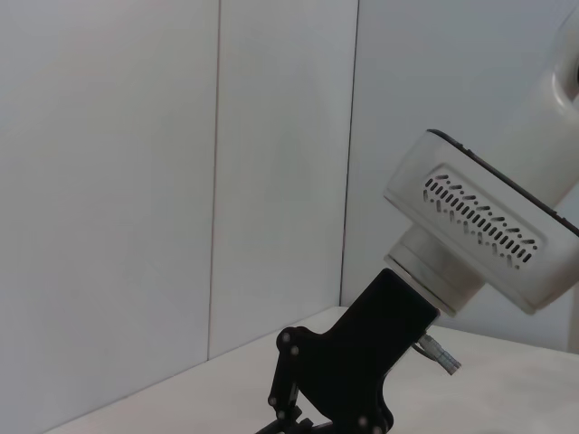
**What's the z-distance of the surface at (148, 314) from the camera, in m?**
It's roughly 0.632 m from the lens.

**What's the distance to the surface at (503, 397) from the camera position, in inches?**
Looks like 27.0 in.

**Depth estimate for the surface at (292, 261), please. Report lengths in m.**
I'd say 0.897 m.

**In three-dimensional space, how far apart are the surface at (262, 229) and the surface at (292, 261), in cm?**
Around 10.8 cm, point to point.

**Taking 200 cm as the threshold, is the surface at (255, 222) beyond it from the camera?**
No.

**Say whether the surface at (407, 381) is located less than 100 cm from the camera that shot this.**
Yes.

